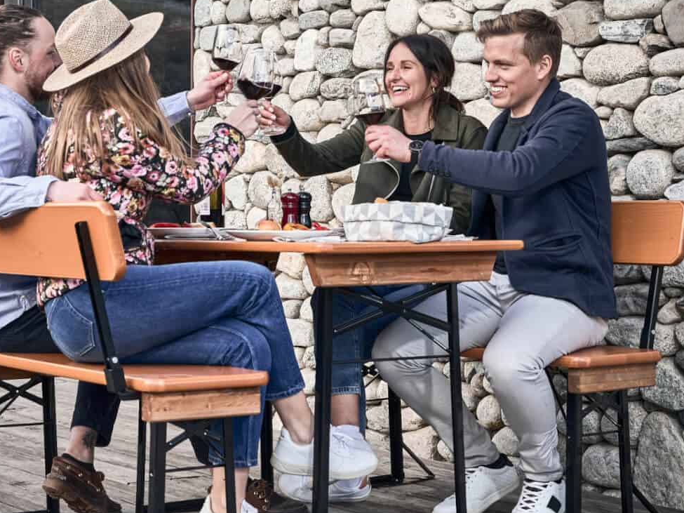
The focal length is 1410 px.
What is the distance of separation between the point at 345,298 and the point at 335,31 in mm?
1751

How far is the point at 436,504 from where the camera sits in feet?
13.7

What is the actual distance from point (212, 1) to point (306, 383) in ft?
5.84

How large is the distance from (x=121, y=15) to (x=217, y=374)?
0.92 metres

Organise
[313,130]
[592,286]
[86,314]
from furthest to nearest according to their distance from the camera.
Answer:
[313,130] > [592,286] > [86,314]

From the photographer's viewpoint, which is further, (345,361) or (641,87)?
(641,87)

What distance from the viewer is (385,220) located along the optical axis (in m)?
3.39

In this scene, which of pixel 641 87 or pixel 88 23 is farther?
pixel 641 87

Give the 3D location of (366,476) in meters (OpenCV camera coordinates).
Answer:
(0.07, 0.65, 4.16)

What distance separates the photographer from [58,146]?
3.27 m

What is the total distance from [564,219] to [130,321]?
1293mm

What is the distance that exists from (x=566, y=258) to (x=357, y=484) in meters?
0.94

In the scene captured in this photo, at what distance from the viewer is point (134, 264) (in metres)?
3.22

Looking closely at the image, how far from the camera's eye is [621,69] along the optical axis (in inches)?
173

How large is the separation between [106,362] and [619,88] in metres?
2.07

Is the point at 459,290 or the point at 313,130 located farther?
the point at 313,130

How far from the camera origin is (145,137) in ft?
10.7

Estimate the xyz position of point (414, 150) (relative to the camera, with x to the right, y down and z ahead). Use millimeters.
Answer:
(182, -267, 3576)

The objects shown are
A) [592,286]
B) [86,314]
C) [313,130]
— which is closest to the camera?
[86,314]

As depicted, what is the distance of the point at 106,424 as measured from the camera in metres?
3.84

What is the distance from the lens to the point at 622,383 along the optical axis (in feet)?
12.3

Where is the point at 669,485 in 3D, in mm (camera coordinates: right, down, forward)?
(970, 680, 4204)

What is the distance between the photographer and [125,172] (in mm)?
3228
